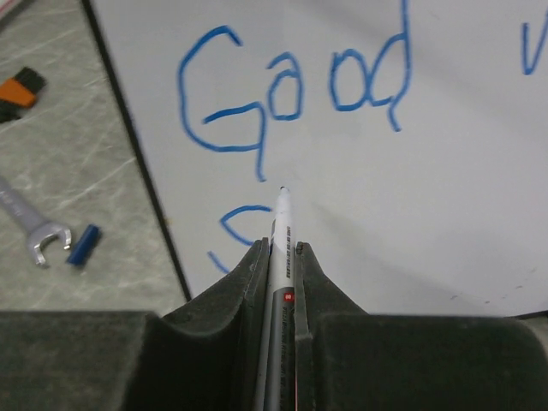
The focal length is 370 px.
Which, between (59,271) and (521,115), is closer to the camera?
(521,115)

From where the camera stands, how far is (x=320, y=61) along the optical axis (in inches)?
8.01

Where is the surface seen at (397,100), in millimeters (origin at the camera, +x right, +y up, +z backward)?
(74, 63, -218)

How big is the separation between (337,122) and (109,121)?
0.321 meters

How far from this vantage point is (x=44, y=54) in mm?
493

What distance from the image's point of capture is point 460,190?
246mm

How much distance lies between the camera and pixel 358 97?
0.214m

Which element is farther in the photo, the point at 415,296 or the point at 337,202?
the point at 415,296

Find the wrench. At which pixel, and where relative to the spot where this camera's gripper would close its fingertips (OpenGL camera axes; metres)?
[6, 201], offset (-0.284, 0.022, -0.257)

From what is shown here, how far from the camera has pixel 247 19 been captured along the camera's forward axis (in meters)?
0.190

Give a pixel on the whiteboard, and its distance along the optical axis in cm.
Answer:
[459,189], 24.6 cm

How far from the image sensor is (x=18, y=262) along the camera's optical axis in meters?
0.380

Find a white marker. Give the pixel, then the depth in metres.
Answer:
[281, 223], 0.155 metres

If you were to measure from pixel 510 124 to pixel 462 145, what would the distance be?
0.104 feet

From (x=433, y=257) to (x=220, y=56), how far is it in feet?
0.657

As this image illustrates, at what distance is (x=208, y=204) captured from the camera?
0.775 ft

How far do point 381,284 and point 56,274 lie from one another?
12.09 inches

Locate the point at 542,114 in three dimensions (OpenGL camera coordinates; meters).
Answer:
(0.170, 0.058, -0.222)

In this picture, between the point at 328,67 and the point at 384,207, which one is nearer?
the point at 328,67

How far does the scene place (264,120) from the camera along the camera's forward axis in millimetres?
215
